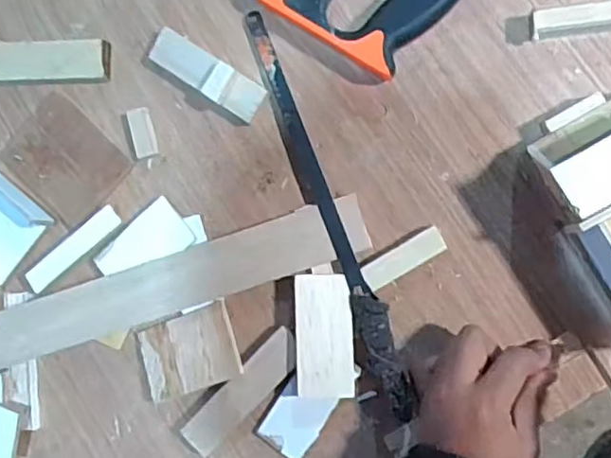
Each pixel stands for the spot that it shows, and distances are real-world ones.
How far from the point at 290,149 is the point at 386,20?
0.383ft

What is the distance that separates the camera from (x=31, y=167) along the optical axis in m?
0.52

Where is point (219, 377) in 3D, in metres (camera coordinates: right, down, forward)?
(-0.064, 0.110, 0.477)

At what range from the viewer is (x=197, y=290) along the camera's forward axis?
49.2 cm

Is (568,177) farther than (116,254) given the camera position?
No

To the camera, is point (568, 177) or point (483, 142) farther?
point (483, 142)

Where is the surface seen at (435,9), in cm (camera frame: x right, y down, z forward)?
(9.1, -15.4, 44.8)

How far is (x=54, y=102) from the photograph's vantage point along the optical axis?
1.693ft

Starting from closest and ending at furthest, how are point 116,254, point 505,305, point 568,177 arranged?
1. point 568,177
2. point 505,305
3. point 116,254

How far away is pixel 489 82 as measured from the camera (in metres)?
0.46

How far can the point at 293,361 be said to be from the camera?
0.46m

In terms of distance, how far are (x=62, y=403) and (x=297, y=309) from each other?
213 millimetres

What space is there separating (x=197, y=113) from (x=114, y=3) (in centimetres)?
11.7

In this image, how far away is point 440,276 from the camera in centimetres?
46.3

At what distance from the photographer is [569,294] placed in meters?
0.45

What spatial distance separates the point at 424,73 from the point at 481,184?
0.303 feet

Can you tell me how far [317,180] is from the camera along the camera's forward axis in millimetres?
473

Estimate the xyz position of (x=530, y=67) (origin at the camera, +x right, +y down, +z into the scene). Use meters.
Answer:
(0.162, -0.116, 0.457)

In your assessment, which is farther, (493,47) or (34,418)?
(34,418)

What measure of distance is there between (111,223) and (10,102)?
0.447 ft

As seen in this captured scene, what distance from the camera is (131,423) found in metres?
0.50

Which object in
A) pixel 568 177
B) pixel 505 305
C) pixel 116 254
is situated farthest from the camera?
pixel 116 254

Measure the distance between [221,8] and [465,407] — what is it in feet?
1.13
